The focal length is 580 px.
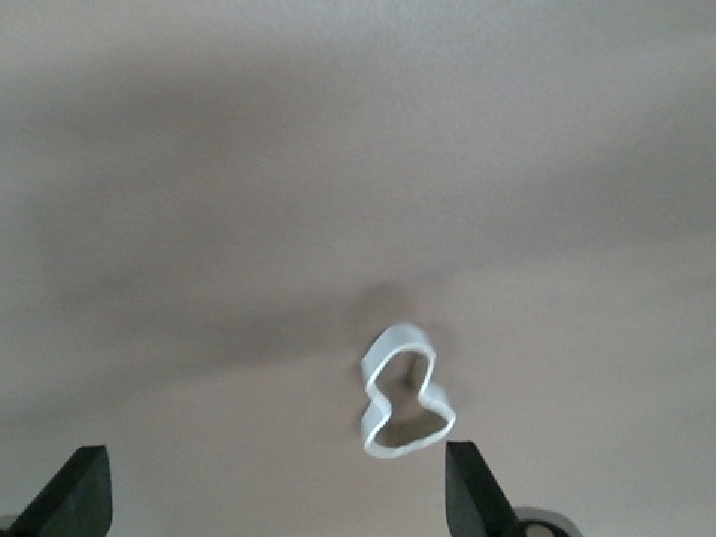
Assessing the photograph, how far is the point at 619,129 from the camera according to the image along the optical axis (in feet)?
0.778

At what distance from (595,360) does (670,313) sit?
0.128 feet

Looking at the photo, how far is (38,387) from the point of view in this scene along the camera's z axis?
0.258m

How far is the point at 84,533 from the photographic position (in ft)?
0.427

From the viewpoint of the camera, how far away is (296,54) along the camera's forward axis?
21.2 cm

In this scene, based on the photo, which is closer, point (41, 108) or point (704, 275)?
point (41, 108)

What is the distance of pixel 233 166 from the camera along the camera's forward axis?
0.742 ft

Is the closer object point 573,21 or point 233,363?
point 573,21

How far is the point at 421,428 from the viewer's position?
0.287m

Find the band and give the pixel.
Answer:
(402,406)

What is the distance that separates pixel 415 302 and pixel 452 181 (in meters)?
0.057

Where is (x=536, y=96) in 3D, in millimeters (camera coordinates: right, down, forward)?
(69, -68, 228)

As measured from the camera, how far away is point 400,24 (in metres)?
0.211

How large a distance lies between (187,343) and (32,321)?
68 millimetres

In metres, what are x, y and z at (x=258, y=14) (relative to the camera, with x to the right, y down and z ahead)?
(-0.036, -0.093, 0.204)

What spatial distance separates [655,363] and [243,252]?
0.202 metres

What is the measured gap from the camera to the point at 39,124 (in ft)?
0.693

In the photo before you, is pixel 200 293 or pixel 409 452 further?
pixel 409 452
